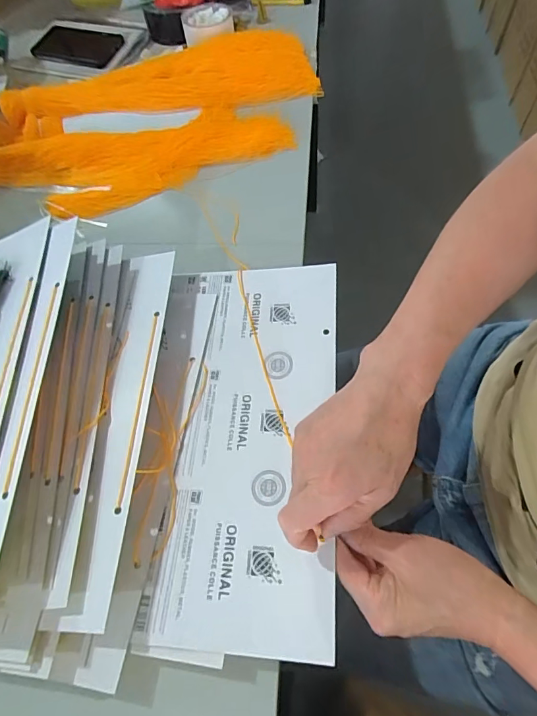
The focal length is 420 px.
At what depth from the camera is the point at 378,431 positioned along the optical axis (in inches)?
11.15

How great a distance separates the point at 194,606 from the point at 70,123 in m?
0.626

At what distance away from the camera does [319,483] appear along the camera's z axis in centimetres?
27.8

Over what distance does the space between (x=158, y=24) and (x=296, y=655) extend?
905mm

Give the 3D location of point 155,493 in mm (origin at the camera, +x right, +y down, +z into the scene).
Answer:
(-94, 112, 360)

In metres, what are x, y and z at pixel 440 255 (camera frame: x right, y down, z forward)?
(0.136, -0.082, 0.328)

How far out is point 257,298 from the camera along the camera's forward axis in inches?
17.03

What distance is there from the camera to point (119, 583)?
328mm

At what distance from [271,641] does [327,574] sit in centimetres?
5.8

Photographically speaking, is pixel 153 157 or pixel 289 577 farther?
pixel 153 157

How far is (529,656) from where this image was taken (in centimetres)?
26.1

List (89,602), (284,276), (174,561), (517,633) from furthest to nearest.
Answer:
(284,276) → (174,561) → (89,602) → (517,633)

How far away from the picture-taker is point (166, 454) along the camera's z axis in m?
0.372

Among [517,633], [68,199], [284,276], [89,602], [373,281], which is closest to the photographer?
[517,633]

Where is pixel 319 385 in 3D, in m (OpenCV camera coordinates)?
(0.047, 0.024, 0.382)

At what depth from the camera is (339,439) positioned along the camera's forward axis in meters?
0.287

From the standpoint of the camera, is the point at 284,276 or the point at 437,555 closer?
the point at 437,555

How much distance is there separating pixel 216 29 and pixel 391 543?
77.7 centimetres

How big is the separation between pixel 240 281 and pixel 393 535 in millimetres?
274

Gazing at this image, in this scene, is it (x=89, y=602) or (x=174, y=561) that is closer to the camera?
(x=89, y=602)

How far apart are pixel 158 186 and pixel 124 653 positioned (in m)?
0.507

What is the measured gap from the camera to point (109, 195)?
552mm

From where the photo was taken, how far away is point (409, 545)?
0.305m
